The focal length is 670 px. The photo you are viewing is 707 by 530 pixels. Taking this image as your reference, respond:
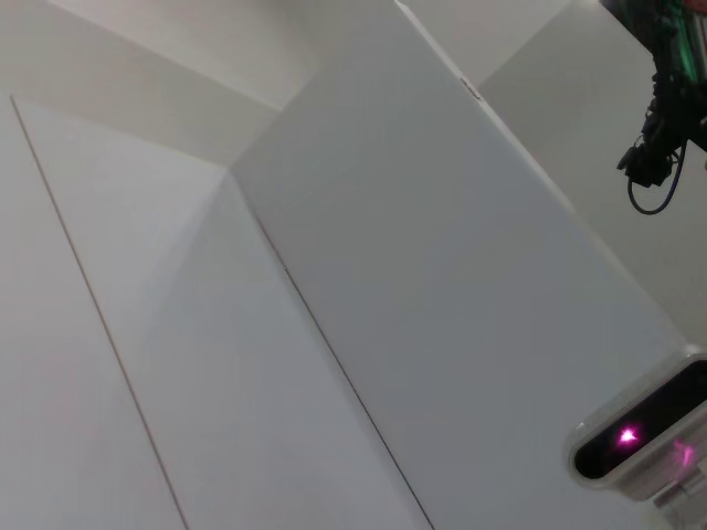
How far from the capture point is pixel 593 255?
2.427 ft

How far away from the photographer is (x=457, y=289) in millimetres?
815

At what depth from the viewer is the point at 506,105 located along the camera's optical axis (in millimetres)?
1575

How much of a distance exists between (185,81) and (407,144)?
572 mm

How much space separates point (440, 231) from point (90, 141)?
44.2cm

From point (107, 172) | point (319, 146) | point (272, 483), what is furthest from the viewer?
point (319, 146)

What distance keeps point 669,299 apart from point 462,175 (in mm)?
736

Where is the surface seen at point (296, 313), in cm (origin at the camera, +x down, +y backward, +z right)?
(6.1, -90.2, -6.6)

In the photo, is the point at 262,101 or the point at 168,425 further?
the point at 262,101

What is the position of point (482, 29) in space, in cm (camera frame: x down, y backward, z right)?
(-57.6, -163.2, 32.7)

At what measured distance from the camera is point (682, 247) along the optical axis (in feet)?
4.40

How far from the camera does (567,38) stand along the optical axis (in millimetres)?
1519

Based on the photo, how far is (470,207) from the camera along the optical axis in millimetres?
818

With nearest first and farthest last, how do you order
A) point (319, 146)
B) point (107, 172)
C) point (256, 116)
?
1. point (107, 172)
2. point (319, 146)
3. point (256, 116)

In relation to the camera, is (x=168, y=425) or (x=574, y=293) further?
(x=574, y=293)

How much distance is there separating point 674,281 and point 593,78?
47.1 centimetres

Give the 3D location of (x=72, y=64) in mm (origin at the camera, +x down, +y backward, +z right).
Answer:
(-304, -1012, -407)

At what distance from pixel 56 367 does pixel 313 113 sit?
1.756ft

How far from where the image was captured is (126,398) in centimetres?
60.3

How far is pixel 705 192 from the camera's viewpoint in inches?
52.41

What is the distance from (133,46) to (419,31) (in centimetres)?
57.1

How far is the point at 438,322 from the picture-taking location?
2.703 ft

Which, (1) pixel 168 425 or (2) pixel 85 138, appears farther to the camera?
(2) pixel 85 138
